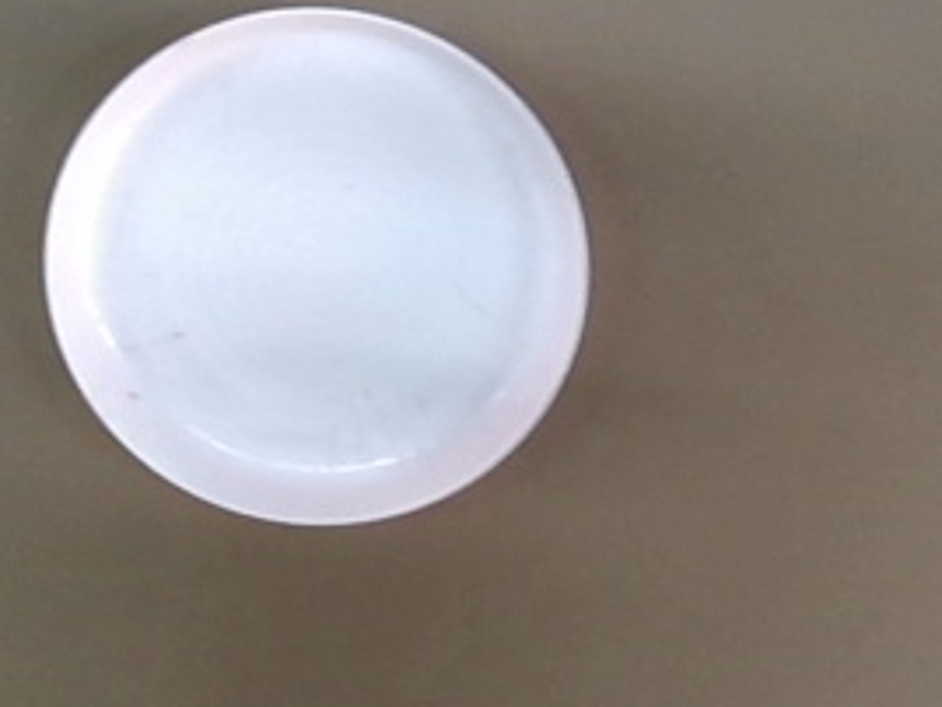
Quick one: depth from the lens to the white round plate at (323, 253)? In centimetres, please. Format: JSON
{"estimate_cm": 47.9}

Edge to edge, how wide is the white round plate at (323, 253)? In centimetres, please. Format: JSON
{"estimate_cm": 18.5}

